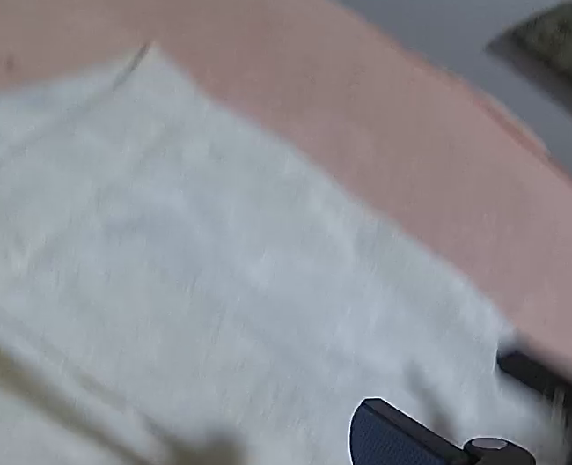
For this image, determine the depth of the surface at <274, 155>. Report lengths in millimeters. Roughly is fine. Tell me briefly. Somewhere near 340mm.
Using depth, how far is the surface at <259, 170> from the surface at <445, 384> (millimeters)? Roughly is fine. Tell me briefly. I'd say 135mm.
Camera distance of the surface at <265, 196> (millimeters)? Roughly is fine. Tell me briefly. Estimated at 308mm.
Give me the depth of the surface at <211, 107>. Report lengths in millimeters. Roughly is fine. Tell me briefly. About 342mm.
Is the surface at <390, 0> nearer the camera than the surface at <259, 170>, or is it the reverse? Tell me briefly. Should be the surface at <259, 170>.
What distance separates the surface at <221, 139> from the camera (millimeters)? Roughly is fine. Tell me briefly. Close to 325mm.
